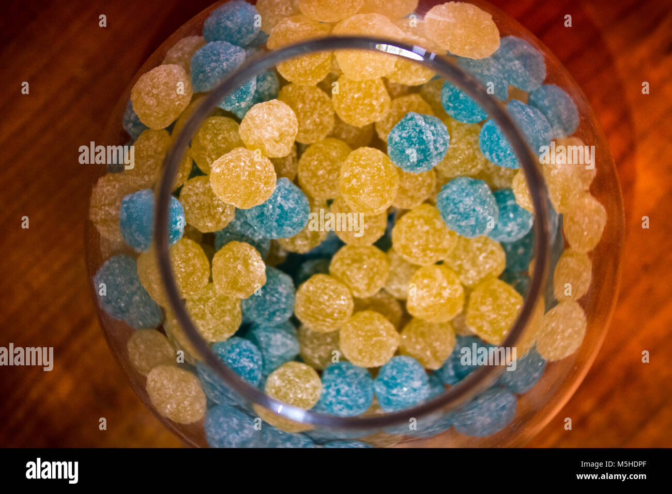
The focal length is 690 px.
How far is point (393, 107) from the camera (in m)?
0.18
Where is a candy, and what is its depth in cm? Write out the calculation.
Location: (280, 212)
Endpoints: (253, 227), (307, 198)
Apparent size = sqrt((307 - 253)^2 + (227 - 198)^2) = 61 px
Actual size ≈ 1.5 cm
Distance = focal length * actual size / apparent size = 690 * 1.5 / 61 = 17.0 cm
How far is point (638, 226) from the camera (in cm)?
20.4
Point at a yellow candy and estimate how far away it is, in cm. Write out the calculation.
Location: (242, 178)
Endpoints: (210, 174), (275, 182)
Apparent size = sqrt((275 - 210)^2 + (182 - 174)^2) = 65 px
Actual size ≈ 1.6 cm
Distance = focal length * actual size / apparent size = 690 * 1.6 / 65 = 17.0 cm
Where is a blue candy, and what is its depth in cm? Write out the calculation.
Location: (526, 126)
Endpoints: (483, 152), (545, 117)
Apparent size = sqrt((545 - 483)^2 + (152 - 117)^2) = 71 px
Actual size ≈ 1.7 cm
Distance = focal length * actual size / apparent size = 690 * 1.7 / 71 = 16.5 cm
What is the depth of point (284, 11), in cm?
16.7
